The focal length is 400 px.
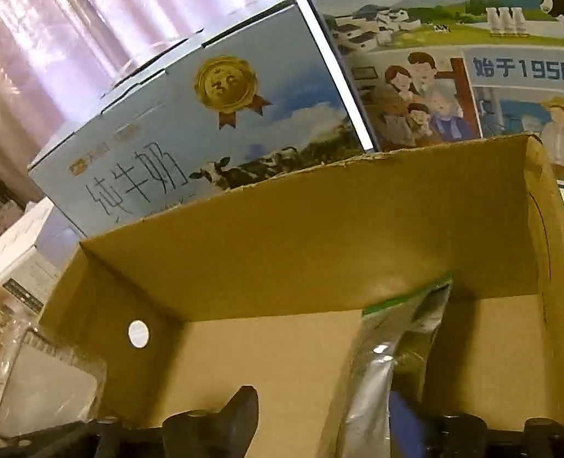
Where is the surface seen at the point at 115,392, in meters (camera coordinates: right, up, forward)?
(-0.144, -0.131, 0.305)

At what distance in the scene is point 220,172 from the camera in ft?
1.10

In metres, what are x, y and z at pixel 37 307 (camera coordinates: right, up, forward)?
(-0.308, -0.084, 0.441)

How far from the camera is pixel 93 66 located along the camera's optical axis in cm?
120.4

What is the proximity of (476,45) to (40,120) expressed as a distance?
60.95 inches

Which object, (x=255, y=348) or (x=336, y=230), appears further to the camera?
(x=255, y=348)

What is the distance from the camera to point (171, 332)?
0.38 meters

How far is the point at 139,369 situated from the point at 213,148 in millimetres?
201

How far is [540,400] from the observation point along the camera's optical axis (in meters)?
0.18

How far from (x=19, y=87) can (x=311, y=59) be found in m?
1.46

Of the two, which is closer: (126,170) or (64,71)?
(126,170)

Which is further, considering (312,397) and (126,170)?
(126,170)

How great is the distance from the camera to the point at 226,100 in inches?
11.62

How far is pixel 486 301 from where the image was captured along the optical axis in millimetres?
245

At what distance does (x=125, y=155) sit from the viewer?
1.051 ft

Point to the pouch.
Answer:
(369, 401)

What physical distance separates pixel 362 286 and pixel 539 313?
121 millimetres

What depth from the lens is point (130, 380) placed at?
32.4 cm
